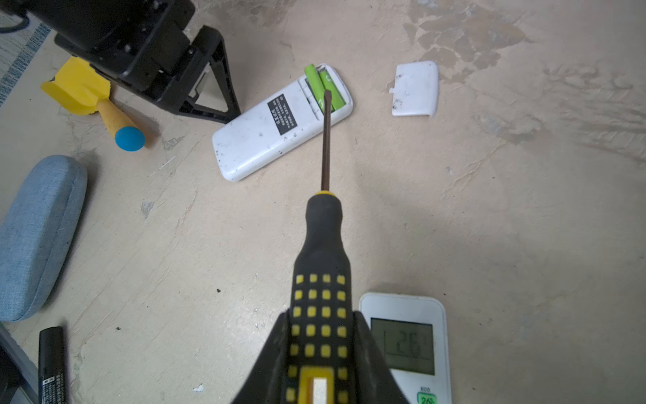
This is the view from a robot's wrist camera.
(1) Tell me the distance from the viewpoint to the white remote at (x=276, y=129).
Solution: 20.3 cm
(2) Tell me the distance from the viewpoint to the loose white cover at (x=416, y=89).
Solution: 19.4 cm
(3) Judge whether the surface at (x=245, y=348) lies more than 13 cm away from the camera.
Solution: Yes
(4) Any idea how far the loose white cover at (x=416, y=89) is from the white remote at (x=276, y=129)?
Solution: 12.4 cm
